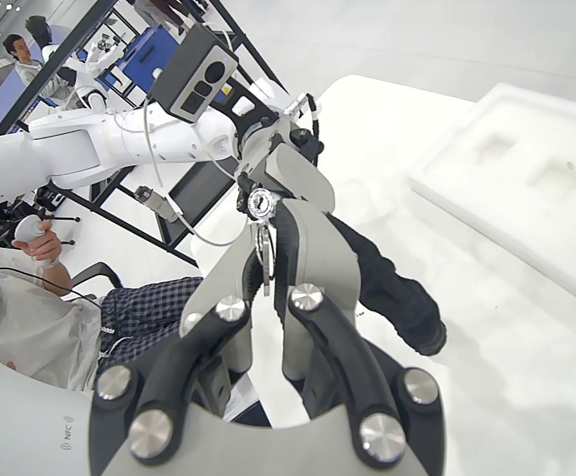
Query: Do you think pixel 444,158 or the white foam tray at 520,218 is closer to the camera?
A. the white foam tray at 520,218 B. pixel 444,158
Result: A. the white foam tray at 520,218
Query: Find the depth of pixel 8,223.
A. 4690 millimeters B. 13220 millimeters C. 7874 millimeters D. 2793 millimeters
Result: D. 2793 millimeters
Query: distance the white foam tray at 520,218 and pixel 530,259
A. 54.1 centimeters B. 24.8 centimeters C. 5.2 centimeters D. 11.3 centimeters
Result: C. 5.2 centimeters
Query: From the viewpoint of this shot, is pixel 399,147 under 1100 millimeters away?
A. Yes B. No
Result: A. Yes
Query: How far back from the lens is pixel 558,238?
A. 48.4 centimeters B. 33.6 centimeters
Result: B. 33.6 centimeters
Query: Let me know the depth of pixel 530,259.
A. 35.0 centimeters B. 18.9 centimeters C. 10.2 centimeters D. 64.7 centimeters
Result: A. 35.0 centimeters
